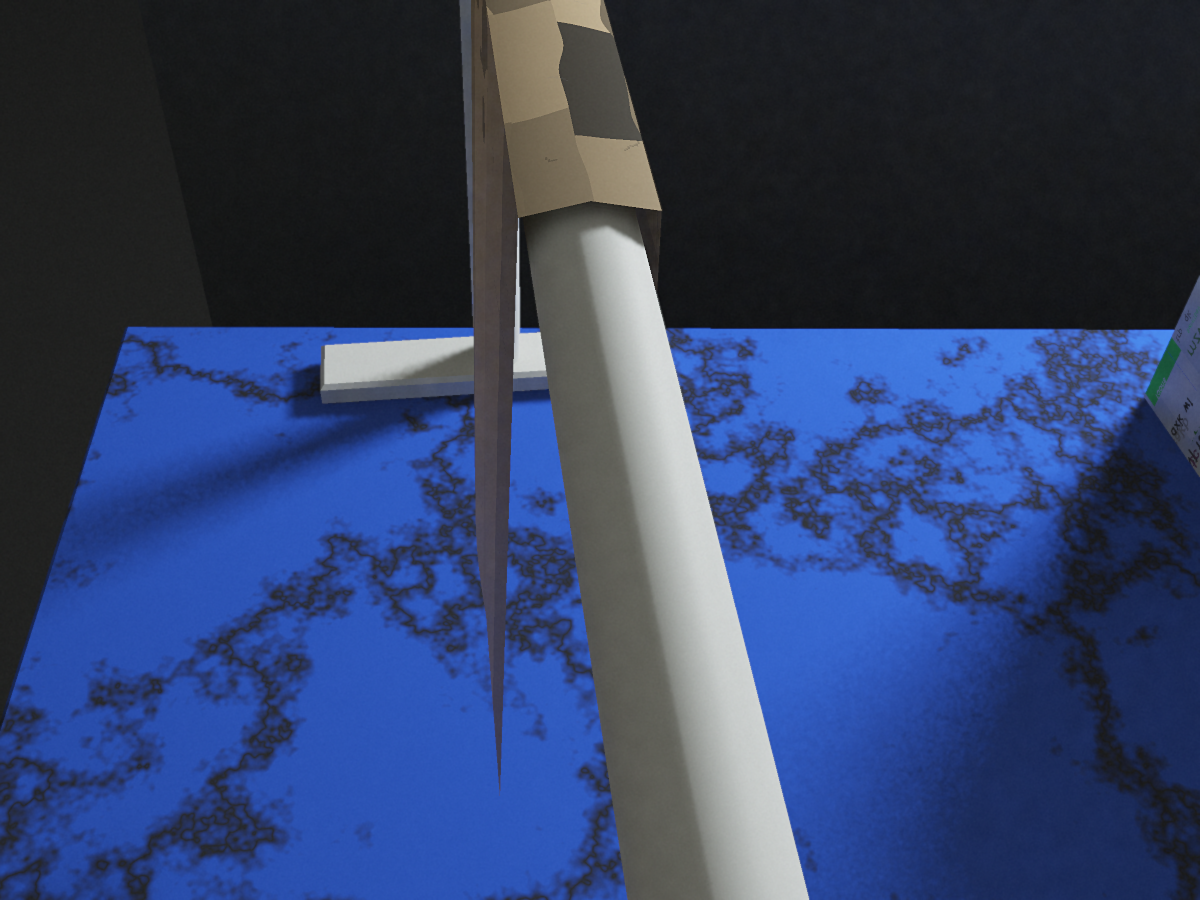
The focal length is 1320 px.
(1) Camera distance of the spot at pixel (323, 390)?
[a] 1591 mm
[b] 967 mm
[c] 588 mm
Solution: [c] 588 mm
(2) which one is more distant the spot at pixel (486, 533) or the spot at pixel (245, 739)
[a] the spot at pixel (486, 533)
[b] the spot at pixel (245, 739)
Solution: [b] the spot at pixel (245, 739)
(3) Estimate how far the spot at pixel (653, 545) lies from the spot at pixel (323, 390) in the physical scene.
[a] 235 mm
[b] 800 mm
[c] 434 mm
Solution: [c] 434 mm
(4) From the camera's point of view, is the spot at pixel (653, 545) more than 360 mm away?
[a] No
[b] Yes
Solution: [a] No
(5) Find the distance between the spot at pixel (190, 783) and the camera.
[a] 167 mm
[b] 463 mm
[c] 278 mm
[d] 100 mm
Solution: [b] 463 mm
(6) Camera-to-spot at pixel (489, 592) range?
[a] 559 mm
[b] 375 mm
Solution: [b] 375 mm
